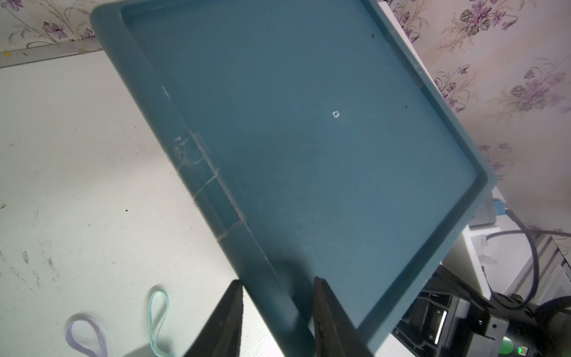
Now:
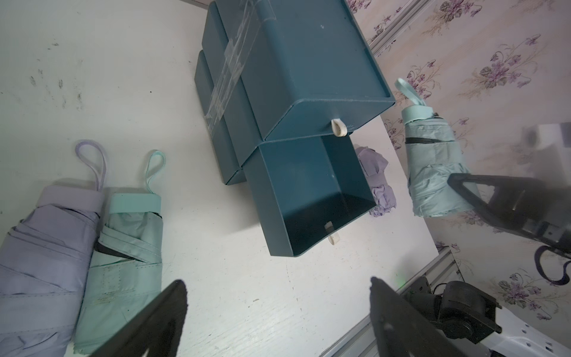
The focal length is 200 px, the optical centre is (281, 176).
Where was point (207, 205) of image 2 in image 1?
hidden
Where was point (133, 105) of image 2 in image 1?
[112, 240]
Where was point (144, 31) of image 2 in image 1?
[94, 124]
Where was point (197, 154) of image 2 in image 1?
[202, 267]
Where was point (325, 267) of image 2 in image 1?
hidden
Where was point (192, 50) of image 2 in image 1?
hidden
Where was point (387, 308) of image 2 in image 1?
on the gripper
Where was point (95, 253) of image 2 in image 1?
out of view
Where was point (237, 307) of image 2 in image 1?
out of view
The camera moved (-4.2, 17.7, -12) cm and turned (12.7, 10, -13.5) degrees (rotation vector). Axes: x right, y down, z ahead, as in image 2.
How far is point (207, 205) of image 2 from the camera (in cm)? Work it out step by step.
Same point in image 1: hidden, so can't triangulate
Depth ≈ 32.8 cm
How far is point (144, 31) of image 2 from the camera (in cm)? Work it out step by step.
Same point in image 1: (94, 124)
Lens distortion: small, but non-square pixels can throw off triangulation
Depth ≈ 37.3 cm
